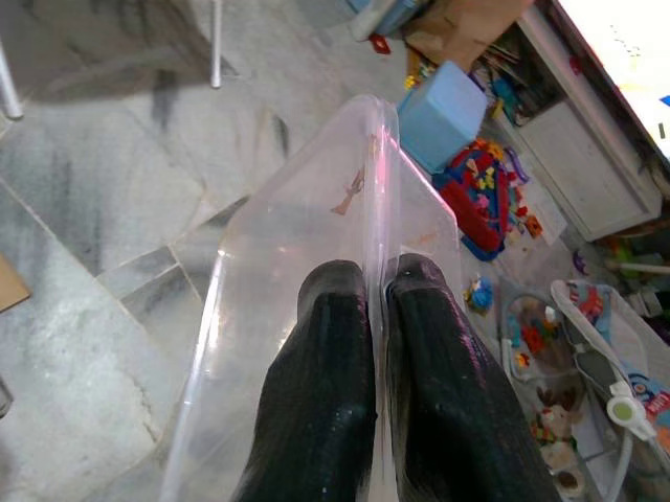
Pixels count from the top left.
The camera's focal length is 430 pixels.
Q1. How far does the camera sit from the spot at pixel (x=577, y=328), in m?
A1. It's about 1.118 meters away.

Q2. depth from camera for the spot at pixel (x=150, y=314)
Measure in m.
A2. 0.767 meters or so.

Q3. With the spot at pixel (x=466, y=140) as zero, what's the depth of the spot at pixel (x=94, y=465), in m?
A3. That's about -0.542 meters.

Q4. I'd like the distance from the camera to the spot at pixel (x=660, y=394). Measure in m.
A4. Maybe 1.175 meters.

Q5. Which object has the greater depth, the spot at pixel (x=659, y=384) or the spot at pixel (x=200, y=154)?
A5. The spot at pixel (x=659, y=384) lies farther out.

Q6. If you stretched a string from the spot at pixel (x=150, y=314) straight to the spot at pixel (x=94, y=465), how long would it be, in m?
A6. Best guess: 0.248 meters.

